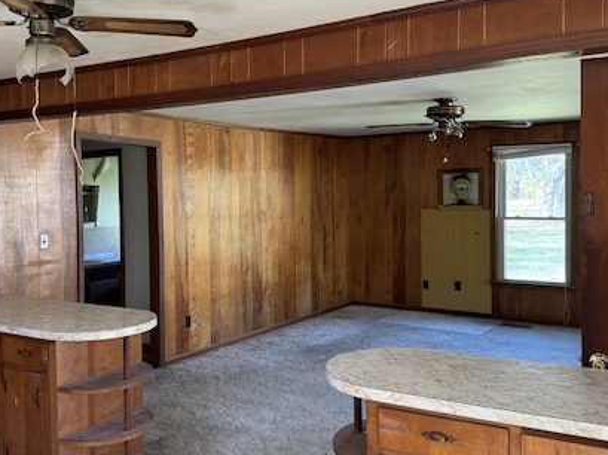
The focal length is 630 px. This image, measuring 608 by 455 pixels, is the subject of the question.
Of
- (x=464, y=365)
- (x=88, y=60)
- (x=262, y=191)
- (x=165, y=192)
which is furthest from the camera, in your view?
(x=262, y=191)

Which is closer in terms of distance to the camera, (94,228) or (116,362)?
(116,362)

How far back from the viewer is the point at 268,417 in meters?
4.34

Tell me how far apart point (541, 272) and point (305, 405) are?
12.6 ft

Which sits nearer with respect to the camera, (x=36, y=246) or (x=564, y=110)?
(x=36, y=246)

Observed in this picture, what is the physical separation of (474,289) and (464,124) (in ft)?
7.40

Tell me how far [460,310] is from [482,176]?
1.63 m

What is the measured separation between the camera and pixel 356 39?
255 cm

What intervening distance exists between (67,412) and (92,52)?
69.9 inches

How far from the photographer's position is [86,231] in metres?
7.86

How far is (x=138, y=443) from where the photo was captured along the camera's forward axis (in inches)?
133

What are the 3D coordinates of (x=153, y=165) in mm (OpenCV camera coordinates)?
(-1330, -547, 5487)

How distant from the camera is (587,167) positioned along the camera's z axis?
2.48 m

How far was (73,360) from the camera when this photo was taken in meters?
3.04

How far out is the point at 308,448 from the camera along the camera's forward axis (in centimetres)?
380

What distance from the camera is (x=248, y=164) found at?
260 inches

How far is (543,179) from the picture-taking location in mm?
7126

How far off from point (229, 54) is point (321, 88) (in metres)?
0.50

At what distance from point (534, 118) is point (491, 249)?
1.70m

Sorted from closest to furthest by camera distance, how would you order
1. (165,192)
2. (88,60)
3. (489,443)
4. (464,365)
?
(489,443), (464,365), (88,60), (165,192)

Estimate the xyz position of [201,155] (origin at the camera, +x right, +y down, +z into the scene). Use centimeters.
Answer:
(-99, -69, 597)

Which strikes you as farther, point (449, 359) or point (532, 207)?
point (532, 207)

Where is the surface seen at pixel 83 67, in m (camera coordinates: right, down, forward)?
(-1.22, -0.89, 3.41)
